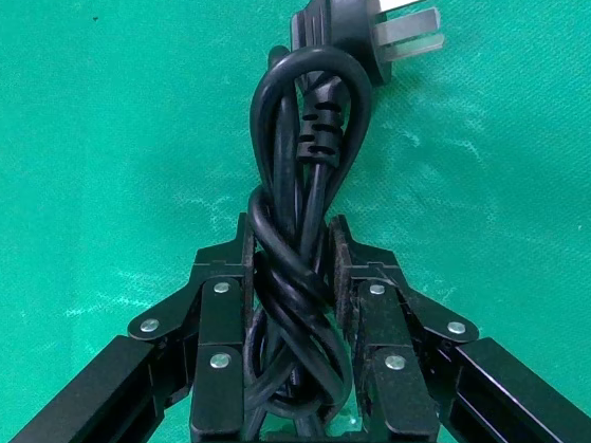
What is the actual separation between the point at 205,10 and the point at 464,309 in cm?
14.6

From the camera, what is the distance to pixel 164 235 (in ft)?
0.599

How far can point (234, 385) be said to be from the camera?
0.088 m

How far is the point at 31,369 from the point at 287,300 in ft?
0.448

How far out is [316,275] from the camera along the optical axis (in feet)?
0.467

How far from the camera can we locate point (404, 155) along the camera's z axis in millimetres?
167

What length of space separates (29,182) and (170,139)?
6.7 centimetres

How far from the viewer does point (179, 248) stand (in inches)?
7.17

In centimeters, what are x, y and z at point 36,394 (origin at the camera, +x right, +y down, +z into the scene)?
(-11.8, 7.9, 20.0)

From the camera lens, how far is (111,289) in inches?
7.42

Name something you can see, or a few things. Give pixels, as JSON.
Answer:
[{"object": "data cable", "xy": [308, 127]}]

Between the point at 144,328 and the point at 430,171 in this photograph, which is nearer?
the point at 144,328

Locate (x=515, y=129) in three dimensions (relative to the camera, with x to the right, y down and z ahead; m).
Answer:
(0.074, -0.031, 0.161)

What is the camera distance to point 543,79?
0.519ft

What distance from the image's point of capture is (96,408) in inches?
3.27

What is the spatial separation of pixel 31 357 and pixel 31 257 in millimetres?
46

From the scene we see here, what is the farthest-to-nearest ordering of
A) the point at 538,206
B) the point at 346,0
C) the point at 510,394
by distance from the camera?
1. the point at 538,206
2. the point at 346,0
3. the point at 510,394

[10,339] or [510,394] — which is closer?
[510,394]
